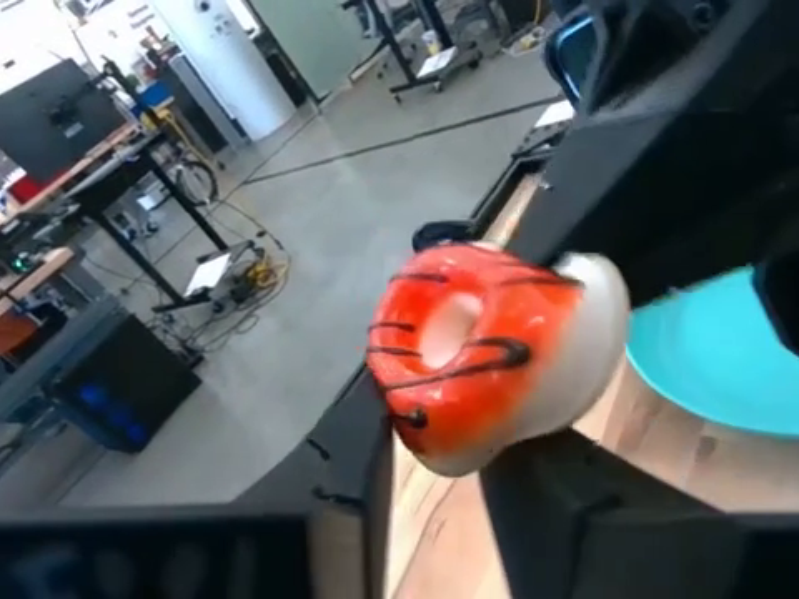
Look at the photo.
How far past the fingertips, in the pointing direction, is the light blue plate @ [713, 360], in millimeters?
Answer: Around 210 mm.
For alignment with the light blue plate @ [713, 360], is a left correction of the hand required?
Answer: No.
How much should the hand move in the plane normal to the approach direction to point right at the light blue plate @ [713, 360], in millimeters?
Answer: Right by 193 mm; down by 93 mm.
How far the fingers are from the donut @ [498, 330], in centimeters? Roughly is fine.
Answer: Around 3 cm.
